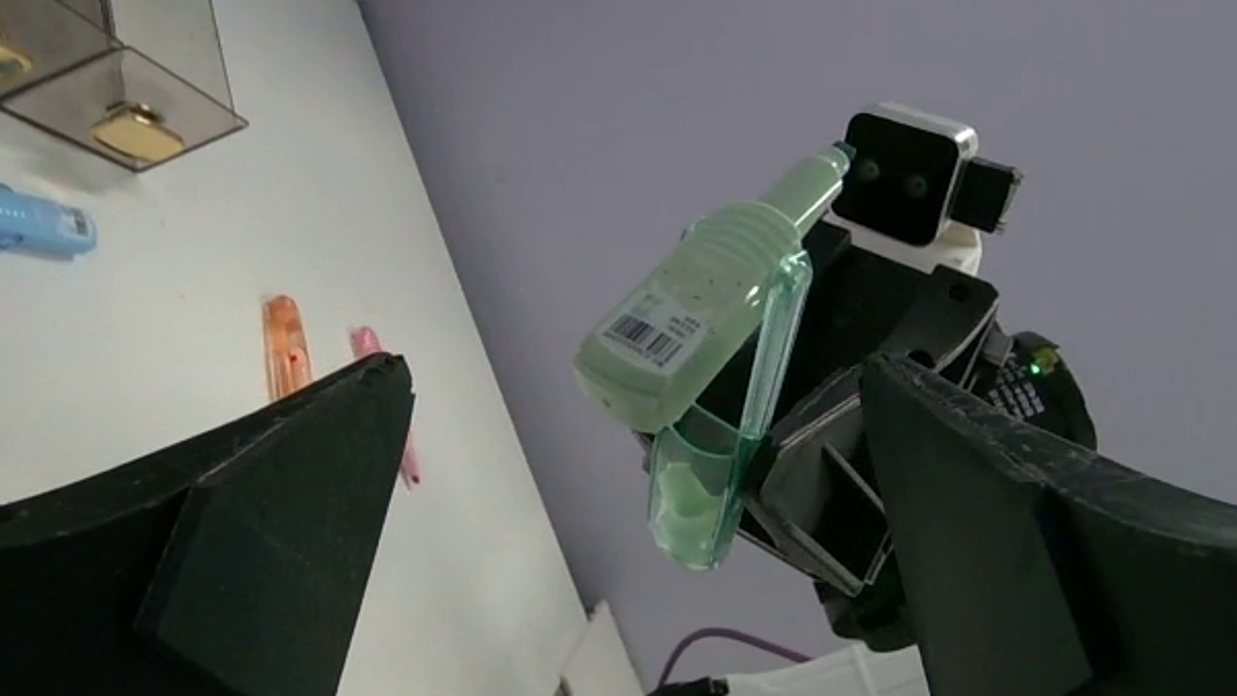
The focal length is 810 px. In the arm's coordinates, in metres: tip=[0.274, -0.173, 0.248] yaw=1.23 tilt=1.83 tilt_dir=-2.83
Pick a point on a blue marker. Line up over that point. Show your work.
Blue marker: at (33, 223)
Going straight down, the gripper lands at: (632, 364)
Gap right in the picture ≈ -0.106 m
Gap up in the picture ≈ 0.177 m
Picture right, in the arm's axes = (cos(yaw), sin(yaw)) = (cos(1.23), sin(1.23)) = (0.334, 0.942)
Picture up, in the arm's axes = (-sin(yaw), cos(yaw)) = (-0.942, 0.334)
Move = gap right × picture right + gap up × picture up = -0.106 × (0.334, 0.942) + 0.177 × (-0.942, 0.334) = (-0.202, -0.041) m
New position = tip + move = (0.274, -0.173) + (-0.202, -0.041) = (0.072, -0.214) m
Length of the move = √((-0.202)² + (-0.041)²) = 0.206 m
Lined up before the move (within 0.02 m)? 0.206 ≥ 0.02, so no
